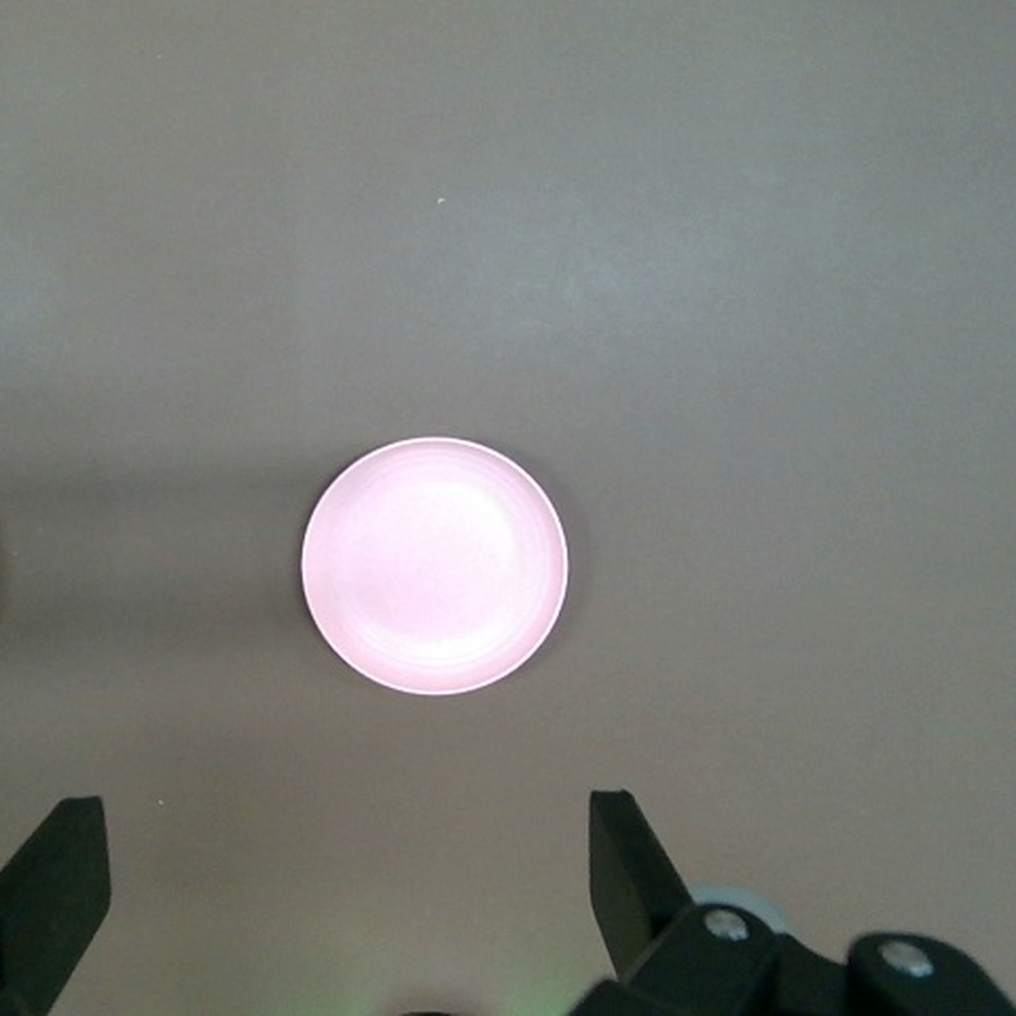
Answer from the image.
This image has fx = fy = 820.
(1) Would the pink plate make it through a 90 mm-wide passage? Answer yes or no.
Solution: no
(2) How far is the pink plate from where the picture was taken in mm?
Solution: I'd say 614 mm.
